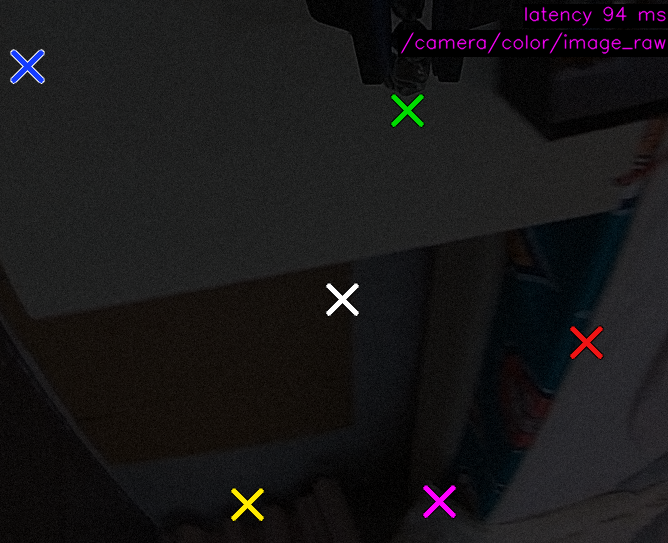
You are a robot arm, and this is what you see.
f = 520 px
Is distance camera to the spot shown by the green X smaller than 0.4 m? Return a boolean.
True
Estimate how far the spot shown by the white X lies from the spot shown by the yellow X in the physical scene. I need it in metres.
Close to 0.943 m.
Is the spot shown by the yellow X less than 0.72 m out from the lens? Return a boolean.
False
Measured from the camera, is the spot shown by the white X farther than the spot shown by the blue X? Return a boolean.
True
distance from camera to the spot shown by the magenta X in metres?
About 1.008 m from the camera.
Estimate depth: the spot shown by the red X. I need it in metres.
0.516 m.
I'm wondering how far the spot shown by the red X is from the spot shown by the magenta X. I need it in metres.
Just about 0.640 m.
